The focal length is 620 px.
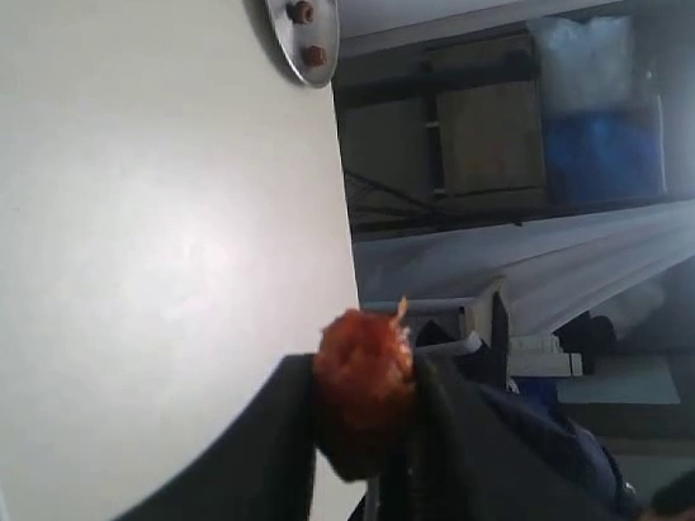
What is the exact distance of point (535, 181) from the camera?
11.583 feet

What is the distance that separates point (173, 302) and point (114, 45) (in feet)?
0.620

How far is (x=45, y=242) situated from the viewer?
14.65 inches

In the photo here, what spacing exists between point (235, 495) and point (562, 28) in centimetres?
384.5

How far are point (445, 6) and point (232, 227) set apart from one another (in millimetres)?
890

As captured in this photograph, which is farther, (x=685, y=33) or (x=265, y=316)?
(x=685, y=33)

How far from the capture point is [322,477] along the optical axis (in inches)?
27.49

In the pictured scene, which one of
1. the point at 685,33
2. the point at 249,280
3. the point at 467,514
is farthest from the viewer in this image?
the point at 685,33

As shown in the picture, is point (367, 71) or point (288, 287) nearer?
point (288, 287)

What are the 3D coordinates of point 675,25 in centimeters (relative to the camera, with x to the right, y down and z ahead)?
(176.0, -126.0, 329.2)

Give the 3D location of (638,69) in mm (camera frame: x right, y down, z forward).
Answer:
(1588, -1045, 3354)

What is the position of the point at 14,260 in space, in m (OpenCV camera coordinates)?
(-0.183, 0.000, 0.352)

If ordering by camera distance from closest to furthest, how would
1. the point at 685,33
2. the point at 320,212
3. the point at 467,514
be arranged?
the point at 467,514
the point at 320,212
the point at 685,33

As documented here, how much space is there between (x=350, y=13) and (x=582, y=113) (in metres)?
2.607

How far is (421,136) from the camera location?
364.6 cm

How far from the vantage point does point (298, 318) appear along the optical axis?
672 millimetres

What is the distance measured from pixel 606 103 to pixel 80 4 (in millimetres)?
3467

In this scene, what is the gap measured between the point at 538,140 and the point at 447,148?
0.517 meters

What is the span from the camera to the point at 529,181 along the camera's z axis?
354.2 centimetres

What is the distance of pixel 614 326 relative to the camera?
353.2cm

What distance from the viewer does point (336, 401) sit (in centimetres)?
10.7

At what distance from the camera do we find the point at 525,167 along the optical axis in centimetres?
353.9
